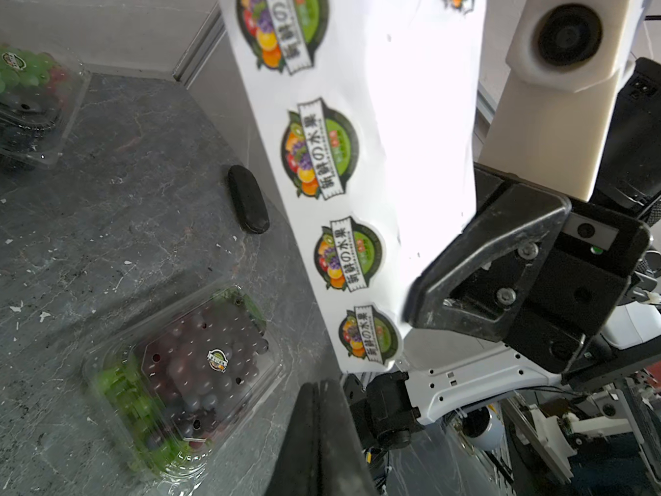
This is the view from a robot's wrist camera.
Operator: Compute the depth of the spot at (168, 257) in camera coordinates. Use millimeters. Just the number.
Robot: 495
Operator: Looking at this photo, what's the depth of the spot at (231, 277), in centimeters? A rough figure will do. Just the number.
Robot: 57
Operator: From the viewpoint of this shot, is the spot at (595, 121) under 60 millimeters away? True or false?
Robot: false
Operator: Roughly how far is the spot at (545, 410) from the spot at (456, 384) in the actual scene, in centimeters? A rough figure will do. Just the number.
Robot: 112
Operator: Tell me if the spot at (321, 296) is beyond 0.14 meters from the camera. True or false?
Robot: false
